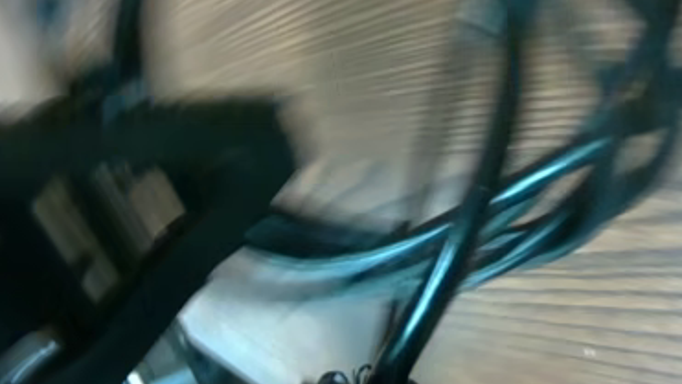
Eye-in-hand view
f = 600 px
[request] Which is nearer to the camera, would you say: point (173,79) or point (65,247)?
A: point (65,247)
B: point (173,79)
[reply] A
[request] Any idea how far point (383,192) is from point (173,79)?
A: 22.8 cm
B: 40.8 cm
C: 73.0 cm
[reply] A
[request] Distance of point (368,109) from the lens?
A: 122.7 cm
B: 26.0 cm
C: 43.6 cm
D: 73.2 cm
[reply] B
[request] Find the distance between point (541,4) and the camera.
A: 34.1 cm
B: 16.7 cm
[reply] B
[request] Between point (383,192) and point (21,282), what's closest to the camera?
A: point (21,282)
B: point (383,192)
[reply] A
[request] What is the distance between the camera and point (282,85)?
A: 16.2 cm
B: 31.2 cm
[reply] B
